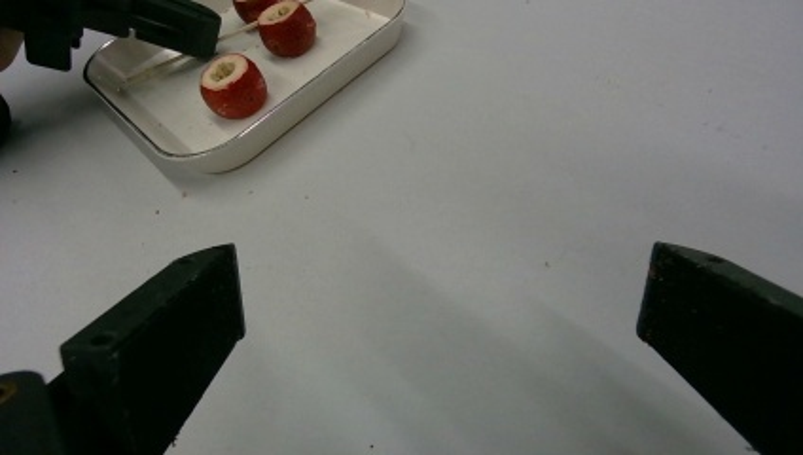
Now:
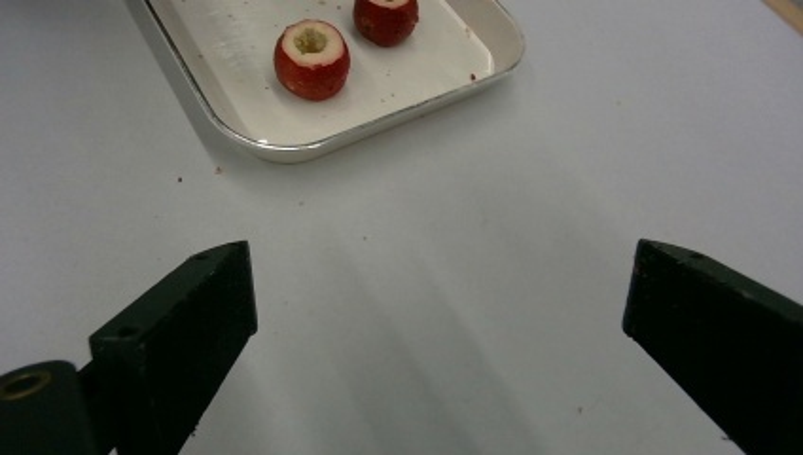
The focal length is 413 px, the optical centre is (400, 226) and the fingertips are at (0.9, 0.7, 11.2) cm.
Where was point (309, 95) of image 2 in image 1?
[239, 112]
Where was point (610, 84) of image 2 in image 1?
out of view
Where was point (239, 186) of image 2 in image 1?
[201, 200]
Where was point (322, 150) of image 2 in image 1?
[252, 143]
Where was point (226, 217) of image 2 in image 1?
[195, 226]
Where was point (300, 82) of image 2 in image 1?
[224, 104]
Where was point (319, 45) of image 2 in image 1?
[229, 70]
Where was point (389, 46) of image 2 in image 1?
[301, 54]
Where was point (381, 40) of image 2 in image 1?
[289, 51]
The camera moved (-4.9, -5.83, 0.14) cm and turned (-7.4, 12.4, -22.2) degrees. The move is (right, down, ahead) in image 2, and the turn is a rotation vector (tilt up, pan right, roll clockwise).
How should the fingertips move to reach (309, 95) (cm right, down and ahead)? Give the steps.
Same point in image 1: (239, 112)
Lens distortion: small
Corrected for the turn = (239, 112) rotated by (7.4, -12.4, 22.2) degrees = (193, -44)
Parallax in y = -44 − 95 = -139 px
Pixels from centre = -44 − 226 = -270 px
Depth = (focal length × move down − pixels from centre × move ahead) / parallax = (413 × (-5.83) − (-270) × 0.14) / (-139) = (-2407.79 − (-37.8)) / (-139) = -2369.99 / (-139) = 17.1 cm
Right of the camera = (x − centre x) × depth / focal length = (309 − 400) × 17.1 / 413 = -3.8 cm
Down from the camera = (y − centre y) × depth / focal length = (95 − 226) × 17.1 / 413 = -5.4 cm
Offset = (right, down, depth) − fingertips = (-3.8, -5.4, 17.1) − (0.9, 0.7, 11.2) = (-4.7, -6.1, 5.9) cm
Would closing now pinch that exact spot? no
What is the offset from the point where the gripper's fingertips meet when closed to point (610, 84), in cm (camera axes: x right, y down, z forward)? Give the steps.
Same point in image 1: out of view, so can't triangulate
Depth ≈ 22.7 cm
Right of the camera = (x − centre x) × depth / focal length = (610 − 400) × 22.7 / 413 = 11.5 cm
Down from the camera = (y − centre y) × depth / focal length = (84 − 226) × 22.7 / 413 = -7.8 cm
Offset = (right, down, depth) − fingertips = (11.5, -7.8, 22.7) − (0.9, 0.7, 11.2) = (10.6, -8.5, 11.5) cm
Would closing now pinch that exact spot? no
